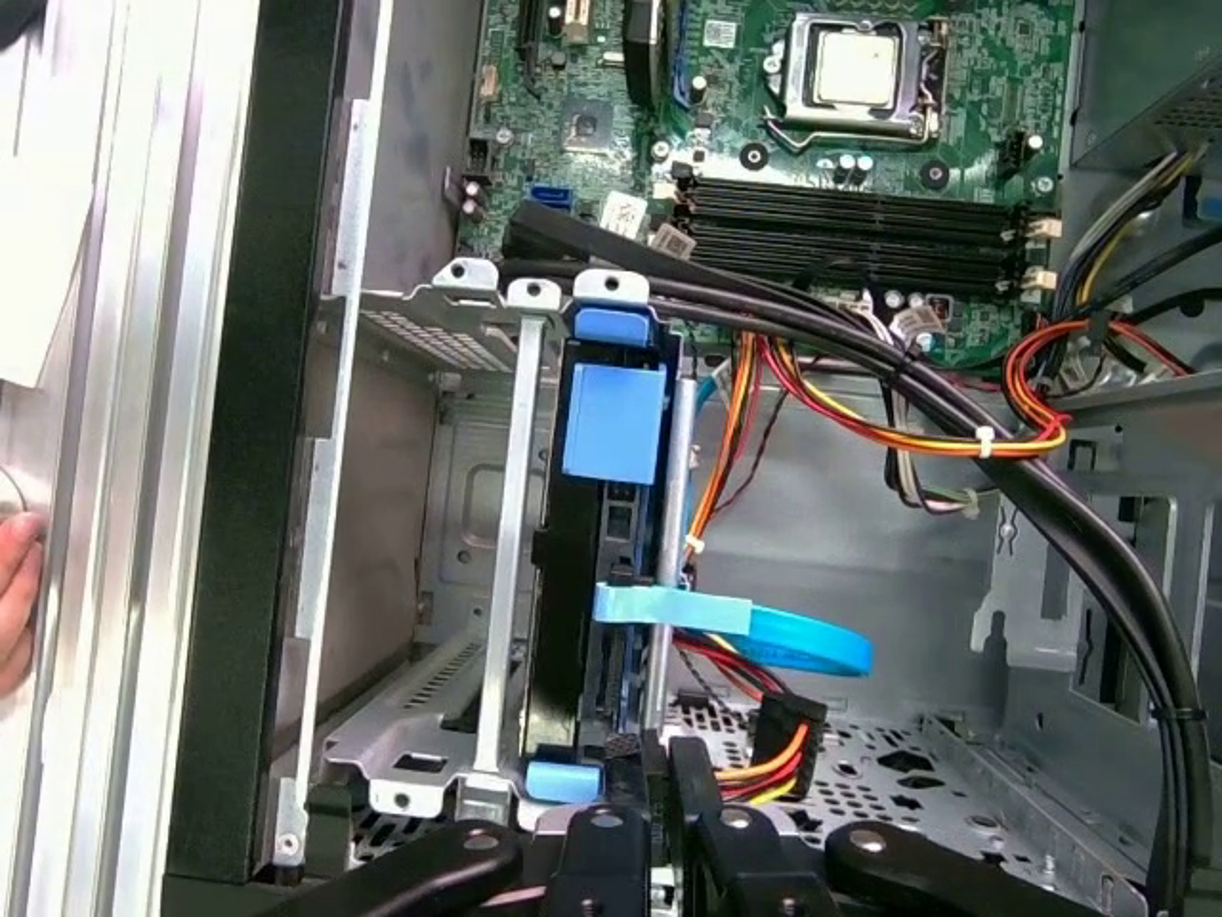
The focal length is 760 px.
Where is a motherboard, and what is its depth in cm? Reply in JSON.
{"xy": [850, 144], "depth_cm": 31.4}
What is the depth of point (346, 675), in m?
0.234
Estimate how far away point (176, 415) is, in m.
0.344
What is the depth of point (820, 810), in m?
0.228
